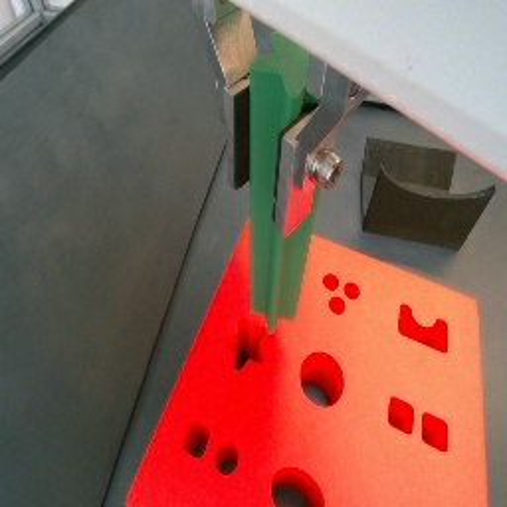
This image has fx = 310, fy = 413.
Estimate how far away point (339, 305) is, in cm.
29.2
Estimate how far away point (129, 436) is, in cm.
27.6
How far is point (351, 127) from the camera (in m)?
0.51
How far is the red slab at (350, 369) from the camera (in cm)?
25.6
